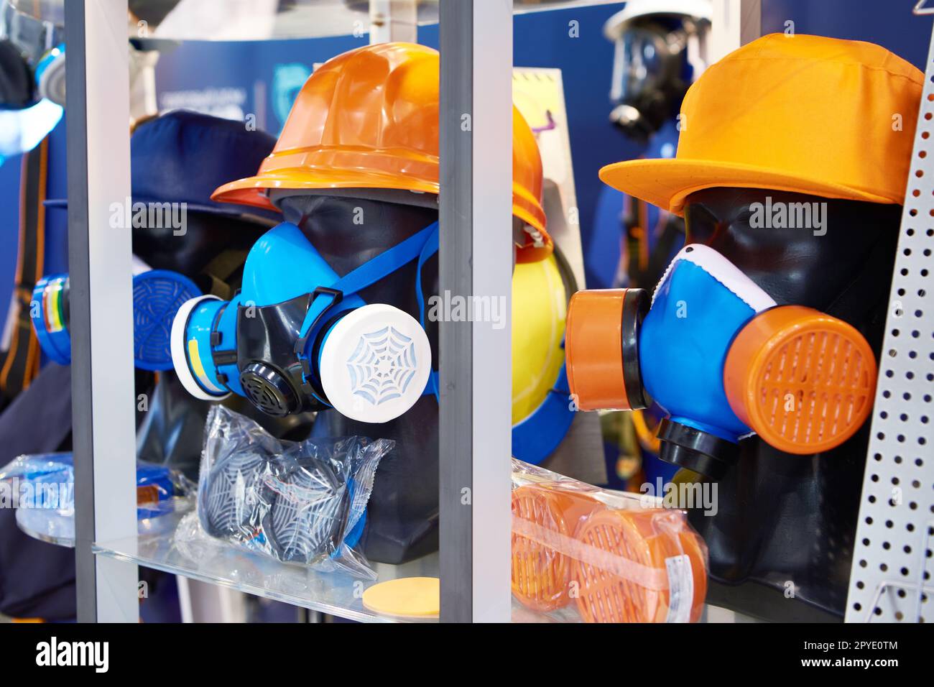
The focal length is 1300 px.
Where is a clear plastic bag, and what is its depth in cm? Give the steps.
Location: (286, 494)
Edges: (202, 469), (364, 516)
Apparent size = √((364 − 202)² + (516 − 469)²) = 169 px
Real size ≈ 13.1 cm
Depth = focal length × real size / apparent size = 1300 × 13.1 / 169 = 100.8 cm
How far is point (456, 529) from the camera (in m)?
0.83
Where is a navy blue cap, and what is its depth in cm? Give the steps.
Location: (193, 160)
Edges: (46, 201), (271, 151)
Apparent size = √((271 − 46)² + (201 − 151)²) = 230 px
Real size ≈ 21.3 cm
Depth = focal length × real size / apparent size = 1300 × 21.3 / 230 = 120.4 cm
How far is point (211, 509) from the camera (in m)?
1.04
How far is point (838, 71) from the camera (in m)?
0.86
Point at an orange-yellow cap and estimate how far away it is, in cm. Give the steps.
Location: (790, 126)
Edges: (600, 171), (919, 98)
Apparent size = √((919 − 600)² + (171 − 98)²) = 327 px
Real size ≈ 21.9 cm
Depth = focal length × real size / apparent size = 1300 × 21.9 / 327 = 87.1 cm
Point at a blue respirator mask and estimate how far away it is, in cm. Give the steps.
Location: (720, 364)
Edges: (569, 331), (871, 395)
Apparent size = √((871 − 569)² + (395 − 331)²) = 309 px
Real size ≈ 20.8 cm
Depth = focal length × real size / apparent size = 1300 × 20.8 / 309 = 87.5 cm
